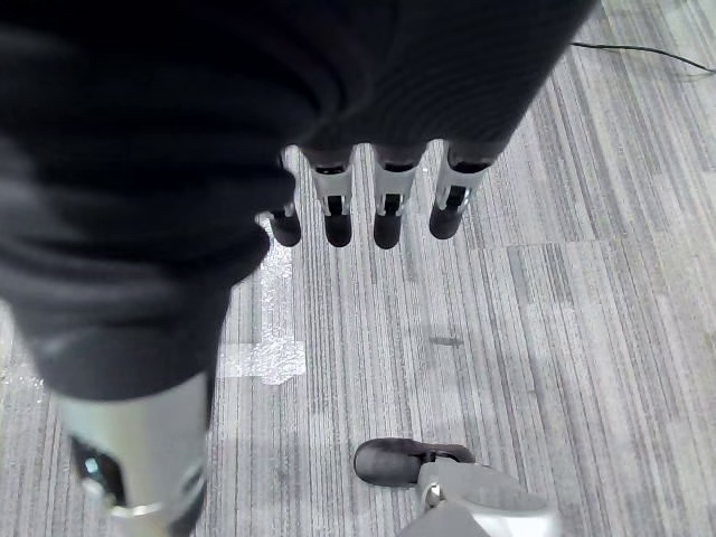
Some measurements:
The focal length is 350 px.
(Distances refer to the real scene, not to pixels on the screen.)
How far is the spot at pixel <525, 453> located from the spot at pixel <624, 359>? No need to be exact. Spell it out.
Twenty-four centimetres

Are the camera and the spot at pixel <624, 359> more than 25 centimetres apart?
Yes

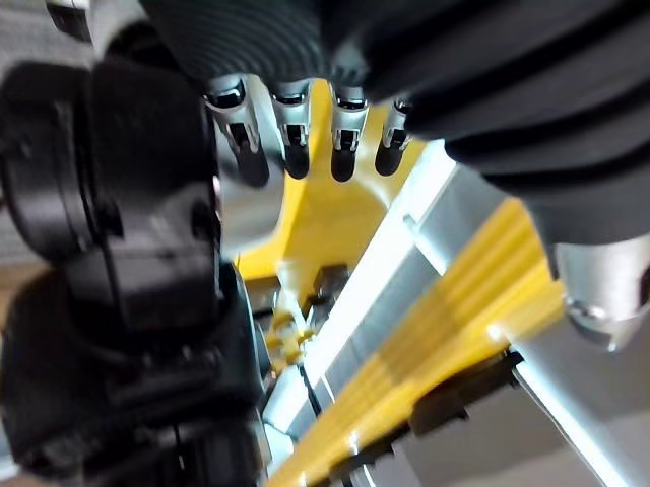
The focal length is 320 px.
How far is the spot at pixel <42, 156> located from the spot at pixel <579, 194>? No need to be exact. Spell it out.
Sixteen centimetres

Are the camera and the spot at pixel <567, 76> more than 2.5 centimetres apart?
Yes

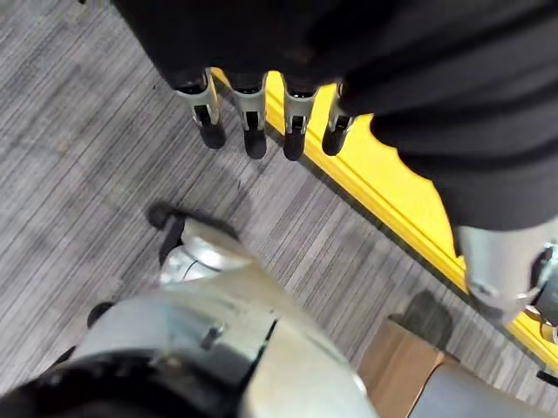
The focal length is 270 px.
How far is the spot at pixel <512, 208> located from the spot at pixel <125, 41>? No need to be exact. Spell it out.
Sixty-six centimetres

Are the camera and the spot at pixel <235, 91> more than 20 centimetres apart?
No

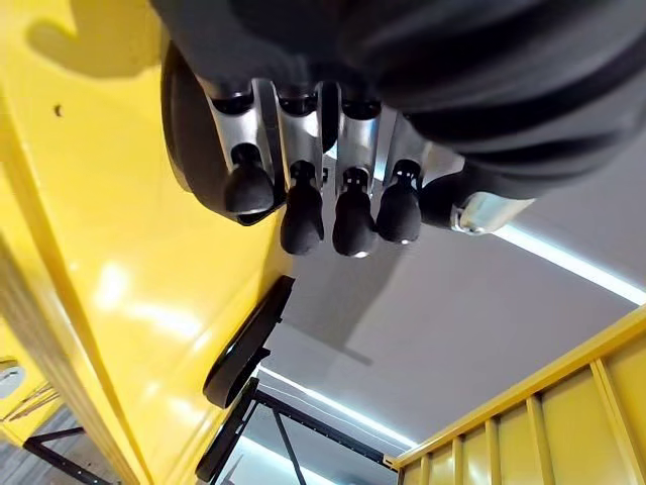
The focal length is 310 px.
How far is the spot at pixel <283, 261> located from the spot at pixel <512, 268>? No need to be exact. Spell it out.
Seventy centimetres

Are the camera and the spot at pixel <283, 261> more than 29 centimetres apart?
Yes

